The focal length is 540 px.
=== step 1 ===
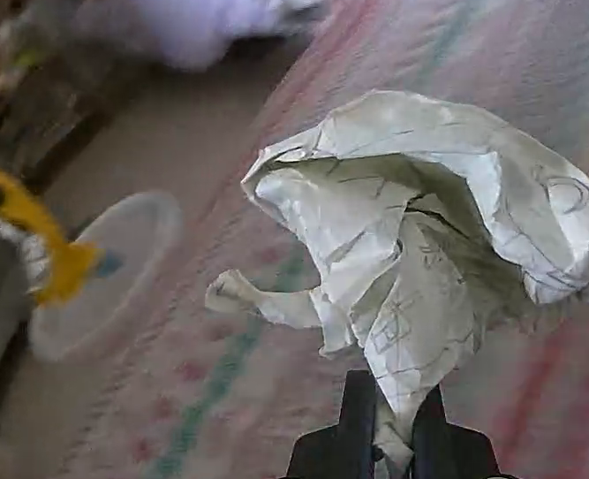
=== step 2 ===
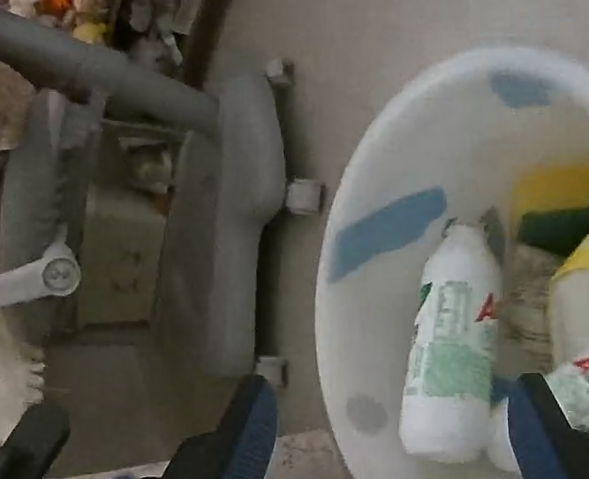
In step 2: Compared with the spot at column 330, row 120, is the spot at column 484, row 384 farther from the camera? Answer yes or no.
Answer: no
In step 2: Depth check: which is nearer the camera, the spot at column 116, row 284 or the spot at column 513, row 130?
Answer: The spot at column 513, row 130 is the nearer one.
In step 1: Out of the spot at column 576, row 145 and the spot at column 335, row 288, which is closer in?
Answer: Should be the spot at column 335, row 288.
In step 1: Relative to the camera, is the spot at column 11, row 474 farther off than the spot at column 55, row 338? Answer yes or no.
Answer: yes
